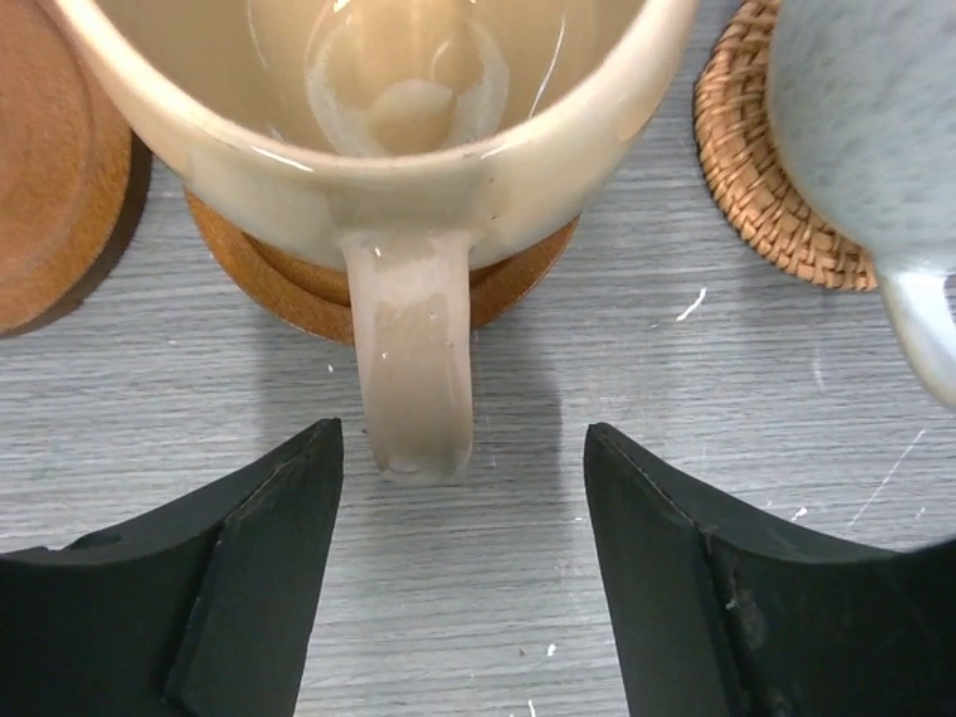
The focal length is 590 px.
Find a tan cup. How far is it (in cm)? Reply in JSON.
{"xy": [374, 90], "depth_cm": 15.7}
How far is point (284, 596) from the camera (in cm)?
10.4
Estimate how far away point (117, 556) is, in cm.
6.3
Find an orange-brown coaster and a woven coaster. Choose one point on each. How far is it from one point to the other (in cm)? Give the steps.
Orange-brown coaster: at (299, 292), depth ≈ 15.6 cm
Woven coaster: at (762, 194), depth ≈ 16.4 cm
Gap across the image ≈ 13.1 cm
Depth gap = 16.4 − 15.6 = 0.8 cm
Distance = √(gap across the image² + depth gap²) = √(13.1² + 0.8²) = 13.1 cm
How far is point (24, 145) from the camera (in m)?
0.152
